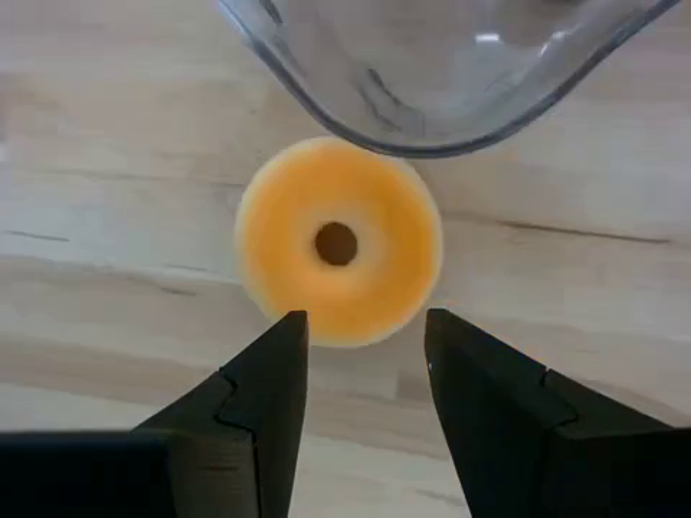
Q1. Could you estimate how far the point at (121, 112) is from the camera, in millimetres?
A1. I'd estimate 211 millimetres.

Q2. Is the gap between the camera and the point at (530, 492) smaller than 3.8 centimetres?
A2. no

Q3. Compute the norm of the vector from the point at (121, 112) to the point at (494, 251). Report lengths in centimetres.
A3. Looks like 17.7 centimetres.

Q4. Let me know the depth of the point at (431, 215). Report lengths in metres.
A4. The point at (431, 215) sits about 0.171 metres away.

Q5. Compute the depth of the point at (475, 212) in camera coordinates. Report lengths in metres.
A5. It's 0.193 metres away.

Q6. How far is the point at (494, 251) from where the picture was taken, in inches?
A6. Roughly 7.7 inches from the viewpoint.

